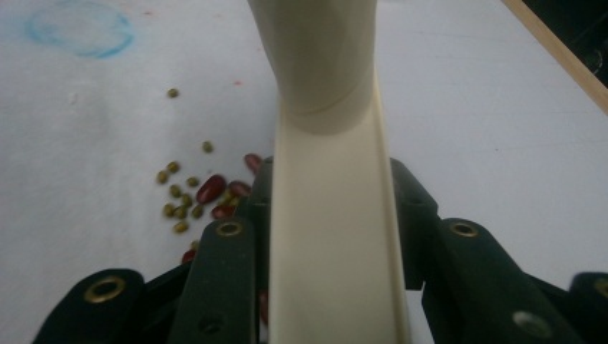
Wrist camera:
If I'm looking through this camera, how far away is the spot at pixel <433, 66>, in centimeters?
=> about 23.8 centimeters
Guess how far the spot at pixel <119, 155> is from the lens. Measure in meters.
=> about 0.134 meters
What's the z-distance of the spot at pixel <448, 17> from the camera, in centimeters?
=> about 29.0 centimeters
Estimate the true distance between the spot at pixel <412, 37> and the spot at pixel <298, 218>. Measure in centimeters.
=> about 23.1 centimeters
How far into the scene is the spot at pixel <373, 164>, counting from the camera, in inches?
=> about 3.4 inches
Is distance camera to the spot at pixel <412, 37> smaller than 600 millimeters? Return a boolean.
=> true
